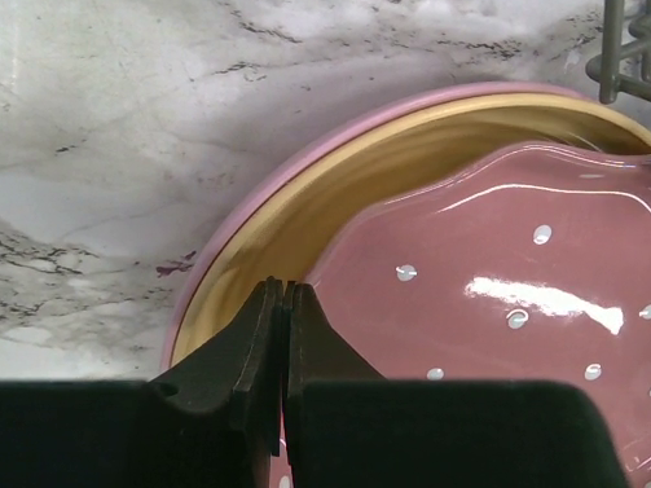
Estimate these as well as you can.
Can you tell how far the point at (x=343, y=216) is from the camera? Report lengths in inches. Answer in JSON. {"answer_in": 6.6}
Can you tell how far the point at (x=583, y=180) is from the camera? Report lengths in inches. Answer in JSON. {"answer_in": 6.0}
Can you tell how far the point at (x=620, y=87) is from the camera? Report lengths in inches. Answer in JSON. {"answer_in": 5.5}
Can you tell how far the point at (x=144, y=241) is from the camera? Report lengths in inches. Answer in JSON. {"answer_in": 6.3}
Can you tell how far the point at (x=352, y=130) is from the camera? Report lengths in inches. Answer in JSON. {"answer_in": 5.6}
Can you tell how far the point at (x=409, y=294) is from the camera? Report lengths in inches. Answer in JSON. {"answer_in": 6.4}
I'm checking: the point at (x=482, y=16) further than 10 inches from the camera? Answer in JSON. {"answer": false}
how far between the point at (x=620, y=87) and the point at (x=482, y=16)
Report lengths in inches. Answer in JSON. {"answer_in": 1.8}
